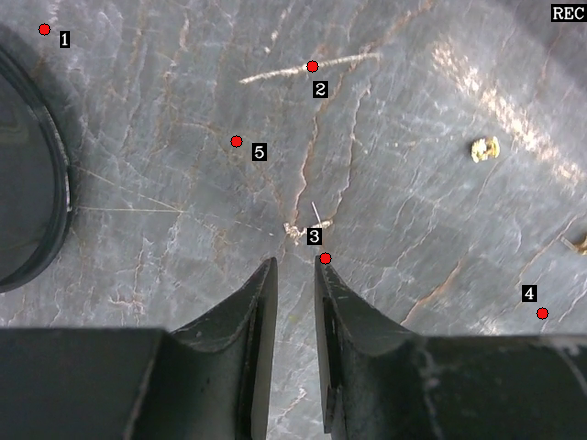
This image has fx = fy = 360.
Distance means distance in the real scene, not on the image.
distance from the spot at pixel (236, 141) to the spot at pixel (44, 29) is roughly 10.8 centimetres
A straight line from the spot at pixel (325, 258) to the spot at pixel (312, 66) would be 9.9 centimetres long.
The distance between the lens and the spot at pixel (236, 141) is 18.5 centimetres.
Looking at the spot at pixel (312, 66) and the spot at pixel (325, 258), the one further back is the spot at pixel (325, 258).
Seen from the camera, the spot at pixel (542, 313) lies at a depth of 19.9 centimetres.
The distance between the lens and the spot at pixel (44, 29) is 17.5 centimetres.
